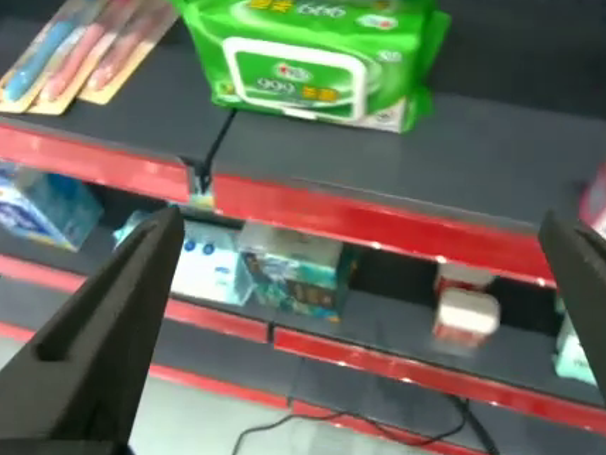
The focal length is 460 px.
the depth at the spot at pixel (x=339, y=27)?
Approximately 33.9 cm.
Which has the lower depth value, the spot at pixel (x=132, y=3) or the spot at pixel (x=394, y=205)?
The spot at pixel (x=394, y=205).
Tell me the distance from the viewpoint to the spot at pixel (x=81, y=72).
Approximately 46.3 cm.
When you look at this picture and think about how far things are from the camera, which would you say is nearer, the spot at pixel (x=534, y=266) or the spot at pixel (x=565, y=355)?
The spot at pixel (x=534, y=266).
